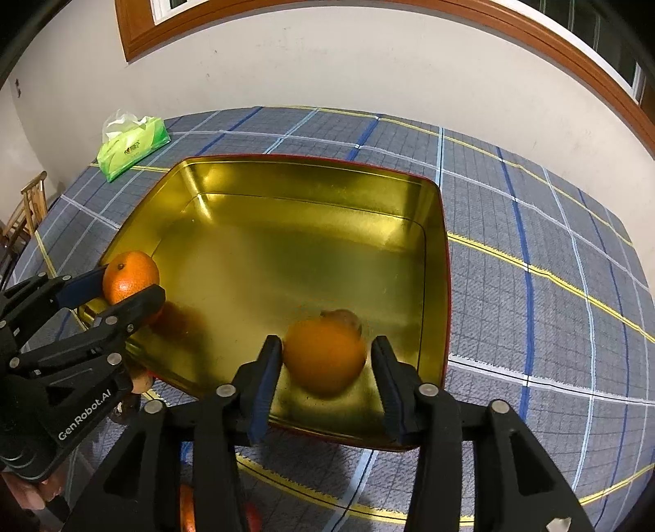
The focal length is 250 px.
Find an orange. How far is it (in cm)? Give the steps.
Position in the image: (324, 353)
Edges: (286, 335), (358, 374)
Apparent span = √((358 - 286)² + (374 - 335)²) = 82 px
Physical span ≈ 3.7 cm
Distance from the camera = focal length × physical span / apparent span = 250 × 3.7 / 82 = 11.3 cm
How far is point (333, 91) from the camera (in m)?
0.425
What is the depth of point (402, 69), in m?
0.343
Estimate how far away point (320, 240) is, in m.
0.200
